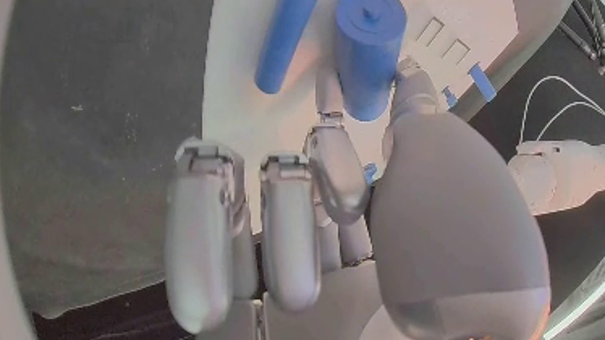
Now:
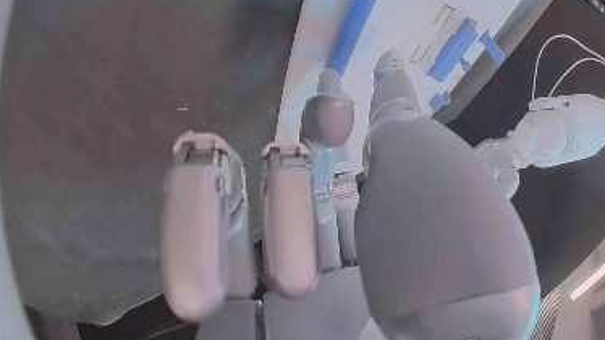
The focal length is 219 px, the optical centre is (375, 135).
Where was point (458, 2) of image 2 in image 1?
[449, 16]
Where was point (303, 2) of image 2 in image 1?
out of view
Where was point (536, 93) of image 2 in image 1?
[524, 136]
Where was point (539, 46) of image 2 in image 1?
[529, 87]
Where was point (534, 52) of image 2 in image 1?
[523, 93]
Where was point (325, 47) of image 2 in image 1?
[260, 45]
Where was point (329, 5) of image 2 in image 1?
out of view
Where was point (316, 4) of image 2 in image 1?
out of view
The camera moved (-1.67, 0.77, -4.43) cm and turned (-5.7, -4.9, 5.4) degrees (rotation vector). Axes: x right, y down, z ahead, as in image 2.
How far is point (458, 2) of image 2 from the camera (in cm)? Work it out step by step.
Match in image 1: (449, 16)
Lens distortion: too large to triangulate
Depth by eye ≈ 19.7 cm
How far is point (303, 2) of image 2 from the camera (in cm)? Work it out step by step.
Match in image 1: out of view, so can't triangulate
Depth by eye ≈ 10.4 cm
